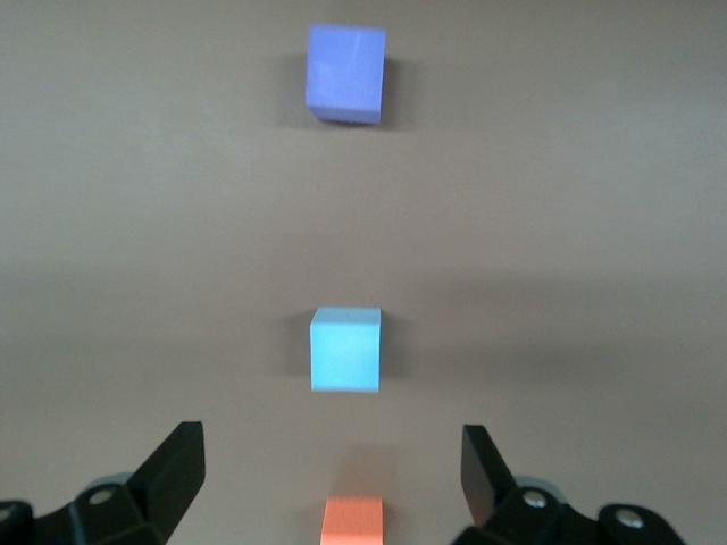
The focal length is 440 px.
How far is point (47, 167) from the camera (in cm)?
41.3
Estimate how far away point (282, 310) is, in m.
0.437
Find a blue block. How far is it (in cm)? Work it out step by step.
Pixel: (344, 87)
Edge pixels: (308, 71), (381, 76)
Apparent size = √((381 − 308)² + (76 − 71)²) = 73 px
Physical size ≈ 5.8 cm
Depth = focal length × physical size / apparent size = 440 × 5.8 / 73 = 35.0 cm
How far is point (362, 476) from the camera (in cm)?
47.0
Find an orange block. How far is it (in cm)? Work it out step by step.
Pixel: (352, 519)
Edge pixels: (324, 521), (382, 521)
Apparent size = 382 − 324 = 58 px
Physical size ≈ 5.9 cm
Depth = focal length × physical size / apparent size = 440 × 5.9 / 58 = 44.8 cm
